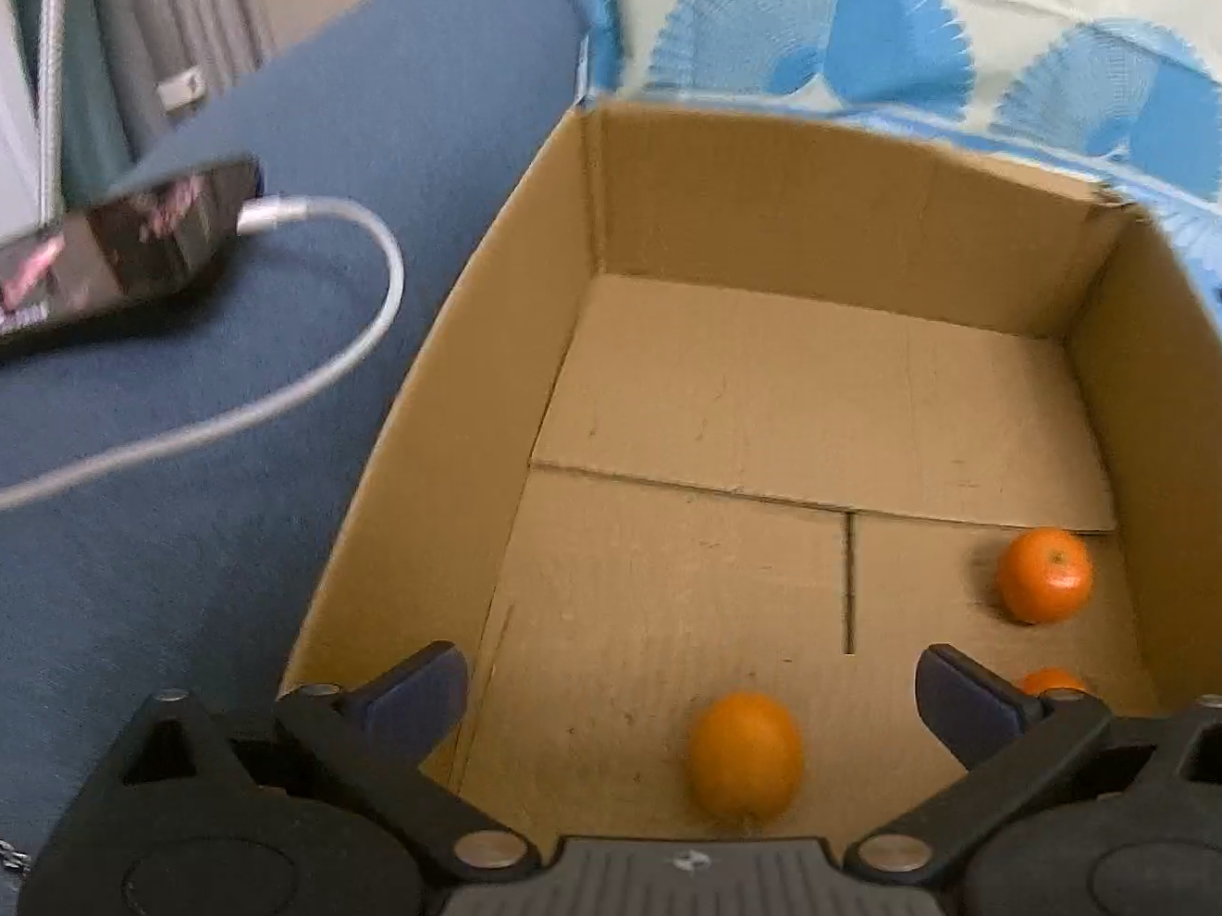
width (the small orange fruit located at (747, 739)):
3.6 cm.
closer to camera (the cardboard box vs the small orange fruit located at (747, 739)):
The small orange fruit.
